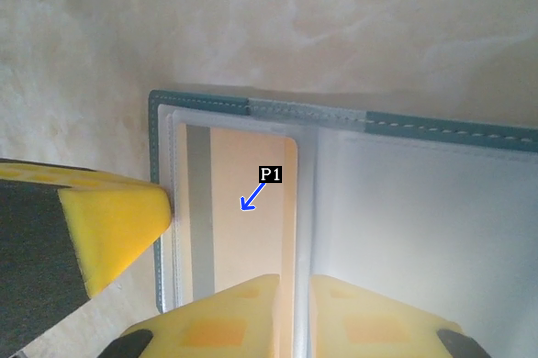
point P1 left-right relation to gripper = Left
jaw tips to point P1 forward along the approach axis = 3.6cm
